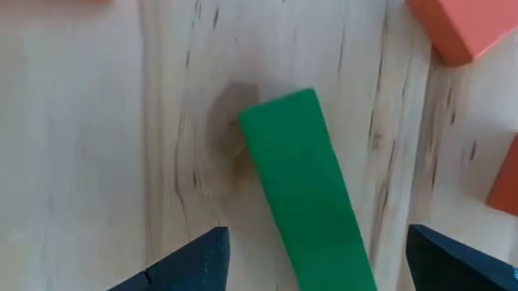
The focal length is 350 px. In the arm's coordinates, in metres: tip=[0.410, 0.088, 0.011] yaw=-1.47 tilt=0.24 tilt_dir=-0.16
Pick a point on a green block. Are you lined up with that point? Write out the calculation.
Green block: pixel (307, 233)
Spot straight below the gripper: (321, 233)
Error right in the image ≈ -0.004 m
Error up in the image ≈ 0.000 m
Image right, in the arm's axes = (cos(yaw), sin(yaw)) = (cos(-1.47), sin(-1.47)) = (0.101, -0.995)
Image up, in the arm's axes = (-sin(yaw), cos(yaw)) = (0.995, 0.101)
Move = error right · image right + error up · image up = -0.004 · (0.101, -0.995) + 0.000 · (0.995, 0.101) = (0.000, 0.004) m
Goal = tip + move = (0.410, 0.088) + (0.000, 0.004) = (0.410, 0.092) m
Distance to move = √(0.000² + 0.004²) = 0.004 m
Lined up (within 0.02 m)? 0.004 < 0.02, so yes
